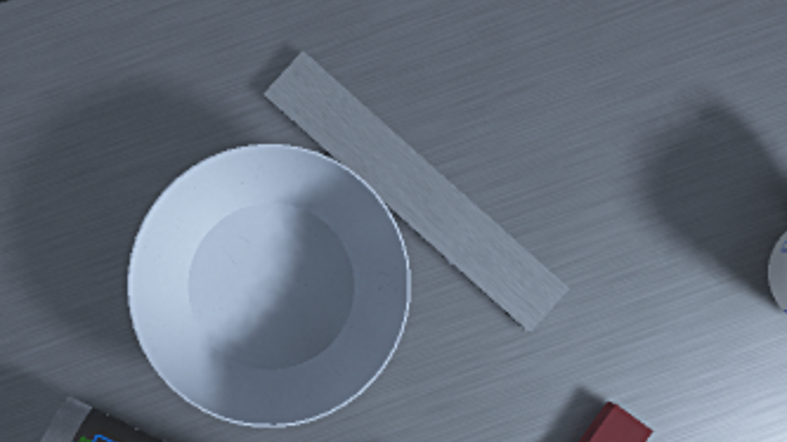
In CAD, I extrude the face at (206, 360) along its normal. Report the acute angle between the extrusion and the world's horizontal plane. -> 29°
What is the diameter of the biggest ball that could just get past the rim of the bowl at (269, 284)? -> 14.9 cm
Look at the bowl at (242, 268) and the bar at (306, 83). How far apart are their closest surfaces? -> 2.6 cm
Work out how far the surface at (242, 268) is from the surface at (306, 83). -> 11.5 cm
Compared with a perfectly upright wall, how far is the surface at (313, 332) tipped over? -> 90°
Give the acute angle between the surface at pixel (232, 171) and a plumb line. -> 20°
